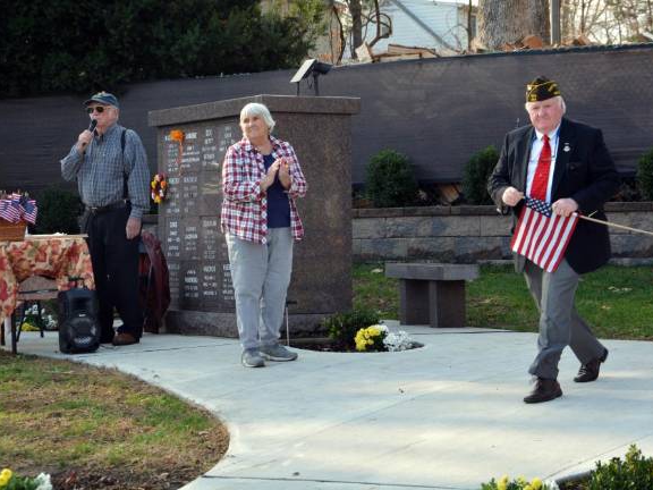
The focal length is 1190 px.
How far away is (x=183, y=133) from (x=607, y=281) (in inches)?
193

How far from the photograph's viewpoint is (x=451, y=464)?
5.42 metres

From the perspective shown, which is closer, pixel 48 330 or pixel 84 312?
pixel 84 312

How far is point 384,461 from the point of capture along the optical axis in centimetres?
555

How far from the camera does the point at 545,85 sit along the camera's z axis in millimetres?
6803

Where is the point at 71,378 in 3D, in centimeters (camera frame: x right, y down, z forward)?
(-180, 94, 841)

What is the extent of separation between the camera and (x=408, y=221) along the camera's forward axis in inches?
579

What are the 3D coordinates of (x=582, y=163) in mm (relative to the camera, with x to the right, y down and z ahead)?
(1468, -465, 6818)

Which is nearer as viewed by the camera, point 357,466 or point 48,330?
point 357,466

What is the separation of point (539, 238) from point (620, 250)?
281 inches

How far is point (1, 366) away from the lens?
9.00m

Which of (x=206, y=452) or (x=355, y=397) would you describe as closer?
(x=206, y=452)

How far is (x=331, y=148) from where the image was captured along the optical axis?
34.1ft

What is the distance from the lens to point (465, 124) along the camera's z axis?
14.6 metres

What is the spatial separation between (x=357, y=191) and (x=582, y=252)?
873cm

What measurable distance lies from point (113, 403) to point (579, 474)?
337cm

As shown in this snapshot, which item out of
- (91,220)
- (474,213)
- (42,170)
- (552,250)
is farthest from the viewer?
(42,170)

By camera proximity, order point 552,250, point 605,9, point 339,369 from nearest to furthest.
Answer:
point 552,250, point 339,369, point 605,9

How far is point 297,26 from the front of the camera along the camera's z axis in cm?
1914

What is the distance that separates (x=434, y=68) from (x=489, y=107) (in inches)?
34.3

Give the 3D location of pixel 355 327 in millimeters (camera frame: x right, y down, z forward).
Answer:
(232, 661, 9547)

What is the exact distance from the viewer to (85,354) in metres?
9.64

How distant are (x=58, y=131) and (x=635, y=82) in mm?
8160
